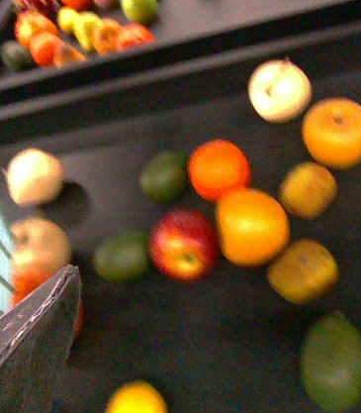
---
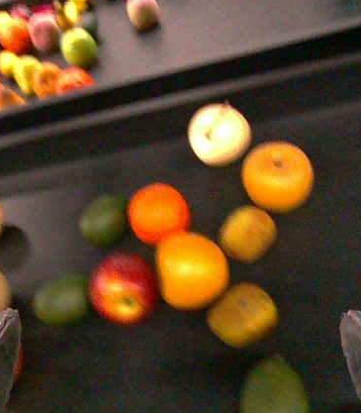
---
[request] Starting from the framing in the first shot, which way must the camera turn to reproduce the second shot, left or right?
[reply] Right
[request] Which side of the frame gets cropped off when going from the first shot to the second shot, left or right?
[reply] Left
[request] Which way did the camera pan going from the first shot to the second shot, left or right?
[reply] Right
